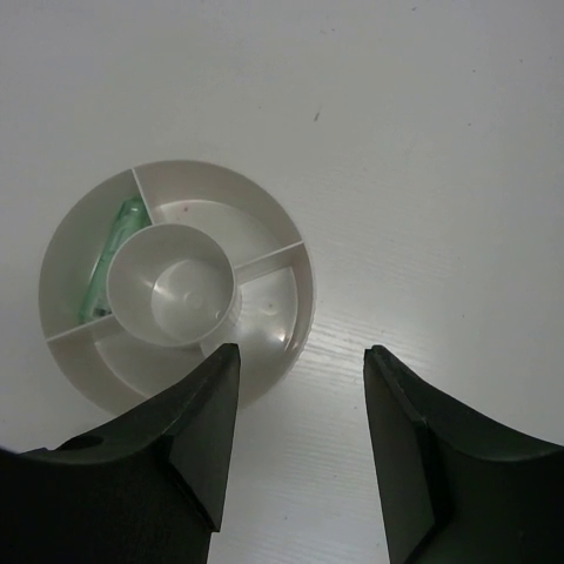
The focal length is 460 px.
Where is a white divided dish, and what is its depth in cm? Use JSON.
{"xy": [219, 273], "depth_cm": 23.6}
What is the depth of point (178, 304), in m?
0.238
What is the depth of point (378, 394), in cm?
11.8
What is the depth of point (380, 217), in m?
0.367
